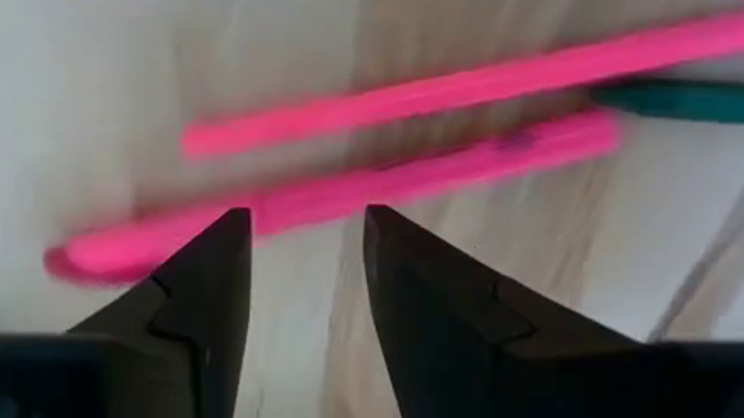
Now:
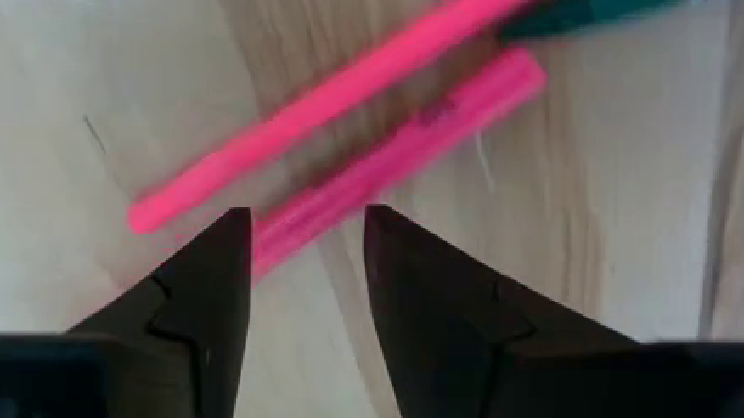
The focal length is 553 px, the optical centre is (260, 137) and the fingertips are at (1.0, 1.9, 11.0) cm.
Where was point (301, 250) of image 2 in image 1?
[328, 220]
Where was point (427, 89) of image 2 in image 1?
[508, 117]
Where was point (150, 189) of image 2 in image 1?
[213, 117]
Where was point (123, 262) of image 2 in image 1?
[151, 175]
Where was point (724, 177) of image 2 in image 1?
[706, 263]
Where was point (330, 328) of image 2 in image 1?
[320, 294]
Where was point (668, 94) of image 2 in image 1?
[697, 190]
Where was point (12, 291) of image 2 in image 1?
[22, 165]
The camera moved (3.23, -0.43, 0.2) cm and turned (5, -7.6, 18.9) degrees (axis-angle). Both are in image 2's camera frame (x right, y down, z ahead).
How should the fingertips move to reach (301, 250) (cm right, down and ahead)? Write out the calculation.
In image 1: (328, 220)
Lens distortion: small
With the camera's turn undone = (328, 220) rotated by (-5, 7.6, -18.9) degrees = (437, 232)
Disparity in x = 437 - 301 = 136 px
Pixels from centre = 437 - 260 = 177 px
Depth = (focal length × move right - pixels from centre × move ahead) / disparity = (553 × 3.23 - 177 × 0.2) / 136 = (1786.19 - 35.4) / 136 = 1750.79 / 136 = 12.9 cm
Right of the camera = (x - centre x) × depth / focal length = (301 - 260) × 12.9 / 553 = 1.0 cm
Down from the camera = (y - centre y) × depth / focal length = (250 - 137) × 12.9 / 553 = 2.6 cm
Offset = (right, down, depth) - fingertips = (1.0, 2.6, 12.9) - (1.0, 1.9, 11.0) = (0.0, 0.7, 1.9) cm
Would closing now pinch that exact spot? no
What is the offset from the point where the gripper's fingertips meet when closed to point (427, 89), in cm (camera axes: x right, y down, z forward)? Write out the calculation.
In image 1: (508, 117)
Lens distortion: small
With the camera's turn undone = (508, 117) rotated by (-5, 7.6, -18.9) degrees = (585, 68)
Disparity in x = 585 - 427 = 158 px
Pixels from centre = 585 - 260 = 325 px
Depth = (focal length × move right - pixels from centre × move ahead) / disparity = (553 × 3.23 - 325 × 0.2) / 158 = (1786.19 - 65) / 158 = 1721.19 / 158 = 10.9 cm
Right of the camera = (x - centre x) × depth / focal length = (427 - 260) × 10.9 / 553 = 3.3 cm
Down from the camera = (y - centre y) × depth / focal length = (89 - 137) × 10.9 / 553 = -0.9 cm
Offset = (right, down, depth) - fingertips = (3.3, -0.9, 10.9) - (1.0, 1.9, 11.0) = (2.3, -2.8, -0.1) cm
Would closing now pinch that exact spot? no
